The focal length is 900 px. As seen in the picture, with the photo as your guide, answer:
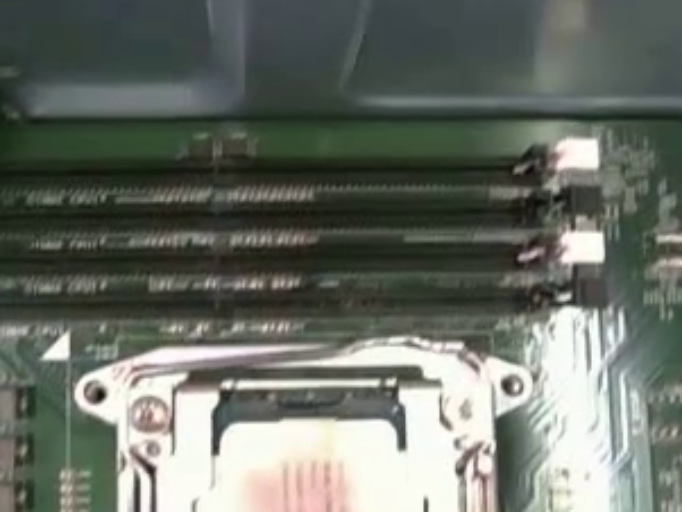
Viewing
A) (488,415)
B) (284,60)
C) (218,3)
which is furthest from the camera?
(488,415)

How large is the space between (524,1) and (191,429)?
0.361ft

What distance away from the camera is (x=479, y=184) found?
21.4 cm

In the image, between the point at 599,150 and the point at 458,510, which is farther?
the point at 599,150

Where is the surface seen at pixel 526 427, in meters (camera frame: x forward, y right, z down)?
(0.209, 0.043, 0.040)

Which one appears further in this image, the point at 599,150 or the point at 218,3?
the point at 599,150

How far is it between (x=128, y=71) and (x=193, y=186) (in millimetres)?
32

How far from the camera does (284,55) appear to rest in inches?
7.13

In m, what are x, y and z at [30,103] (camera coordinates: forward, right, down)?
(0.205, -0.072, -0.035)

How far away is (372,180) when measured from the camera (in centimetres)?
21.2

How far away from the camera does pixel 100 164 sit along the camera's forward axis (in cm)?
20.7

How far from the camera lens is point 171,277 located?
20.5 cm

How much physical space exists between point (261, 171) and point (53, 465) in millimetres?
82

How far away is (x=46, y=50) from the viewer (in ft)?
0.582

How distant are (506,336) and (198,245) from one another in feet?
0.244

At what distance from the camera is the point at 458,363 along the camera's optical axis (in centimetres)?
20.7

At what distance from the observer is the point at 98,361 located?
20.1cm

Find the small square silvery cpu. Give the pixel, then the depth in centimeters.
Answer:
(316, 508), 19.3 centimeters
